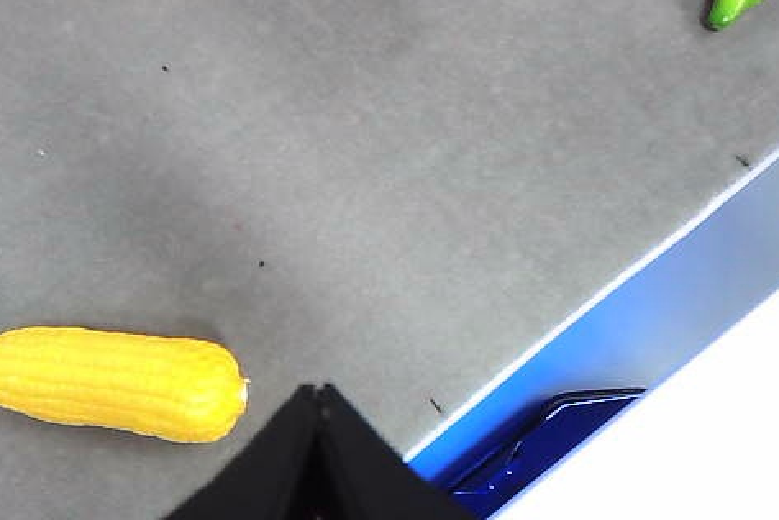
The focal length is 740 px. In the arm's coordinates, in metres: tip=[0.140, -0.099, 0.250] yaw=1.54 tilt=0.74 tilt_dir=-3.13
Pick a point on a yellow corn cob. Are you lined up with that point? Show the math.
Yellow corn cob: pixel (104, 383)
Where the gripper would land if lowered vertically: (341, 517)
Offset right in the picture ≈ -0.105 m
Offset up in the picture ≈ 0.056 m
Picture right, in the arm's axes = (cos(yaw), sin(yaw)) = (cos(1.54), sin(1.54)) = (0.031, 1.000)
Picture up, in the arm's axes = (-sin(yaw), cos(yaw)) = (-1.000, 0.031)
Move = offset right * picture right + offset up * picture up = -0.105 * (0.031, 1.000) + 0.056 * (-1.000, 0.031) = (-0.059, -0.103) m
Goal = tip + move = (0.140, -0.099) + (-0.059, -0.103) = (0.081, -0.202) m
Distance to move = sqrt((-0.059)^2 + (-0.103)^2) = 0.119 m
Lined up (within 0.02 m)? 0.119 >= 0.02, so no
